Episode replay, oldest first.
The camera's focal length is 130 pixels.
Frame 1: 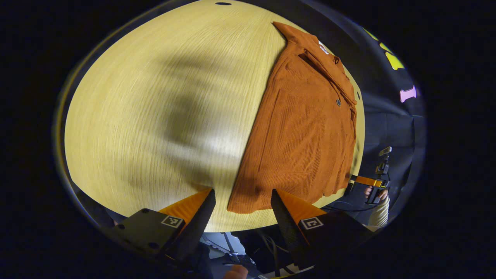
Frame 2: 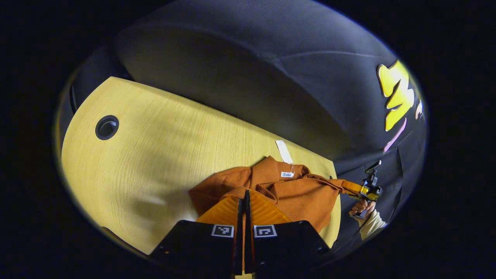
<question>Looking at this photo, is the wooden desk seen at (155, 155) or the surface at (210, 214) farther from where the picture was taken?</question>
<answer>The wooden desk seen at (155, 155)</answer>
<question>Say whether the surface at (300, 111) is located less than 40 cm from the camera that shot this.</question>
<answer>Yes</answer>
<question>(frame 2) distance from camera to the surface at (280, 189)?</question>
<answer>About 22 cm</answer>
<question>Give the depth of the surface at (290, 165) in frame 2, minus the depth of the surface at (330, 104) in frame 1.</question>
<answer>8 cm</answer>
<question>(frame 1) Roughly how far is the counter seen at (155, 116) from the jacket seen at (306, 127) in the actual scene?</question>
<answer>About 21 cm</answer>
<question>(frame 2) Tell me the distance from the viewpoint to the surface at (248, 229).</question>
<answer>About 7 cm</answer>
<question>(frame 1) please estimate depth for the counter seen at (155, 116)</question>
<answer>About 10 cm</answer>
